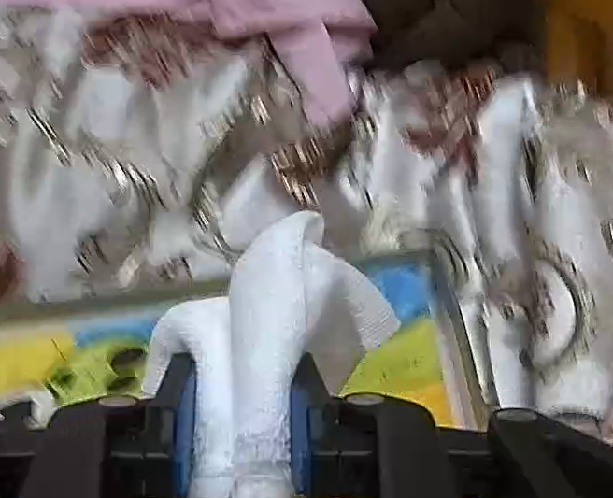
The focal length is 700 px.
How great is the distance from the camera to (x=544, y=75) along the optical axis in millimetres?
559

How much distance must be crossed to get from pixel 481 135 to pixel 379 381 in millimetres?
182

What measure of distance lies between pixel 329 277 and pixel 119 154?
39.2cm

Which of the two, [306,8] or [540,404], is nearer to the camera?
[540,404]

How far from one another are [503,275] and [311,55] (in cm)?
29.4

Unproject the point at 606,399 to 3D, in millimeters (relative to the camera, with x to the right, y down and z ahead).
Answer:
(115, 58, 243)

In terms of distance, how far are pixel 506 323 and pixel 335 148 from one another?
0.716 ft

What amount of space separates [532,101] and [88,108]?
327 mm

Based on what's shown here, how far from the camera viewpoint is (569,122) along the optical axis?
0.348m

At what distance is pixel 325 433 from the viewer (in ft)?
0.328

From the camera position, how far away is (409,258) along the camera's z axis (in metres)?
0.408

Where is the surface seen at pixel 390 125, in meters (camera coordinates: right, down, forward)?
(0.061, -0.089, 0.496)

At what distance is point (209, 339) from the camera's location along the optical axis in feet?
0.451

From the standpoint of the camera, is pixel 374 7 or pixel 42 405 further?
pixel 374 7

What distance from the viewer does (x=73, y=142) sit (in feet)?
1.628

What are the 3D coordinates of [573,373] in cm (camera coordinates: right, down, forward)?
(10.8, 5.1, 26.3)

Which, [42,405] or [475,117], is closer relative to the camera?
[42,405]

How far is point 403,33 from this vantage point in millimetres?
599

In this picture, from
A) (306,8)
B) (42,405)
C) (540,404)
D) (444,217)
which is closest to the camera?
(540,404)

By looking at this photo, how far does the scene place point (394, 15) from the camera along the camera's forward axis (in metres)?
0.593

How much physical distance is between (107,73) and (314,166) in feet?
0.610

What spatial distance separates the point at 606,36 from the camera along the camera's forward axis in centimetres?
46.1

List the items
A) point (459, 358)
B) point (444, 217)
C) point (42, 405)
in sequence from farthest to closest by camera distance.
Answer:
point (444, 217) → point (42, 405) → point (459, 358)
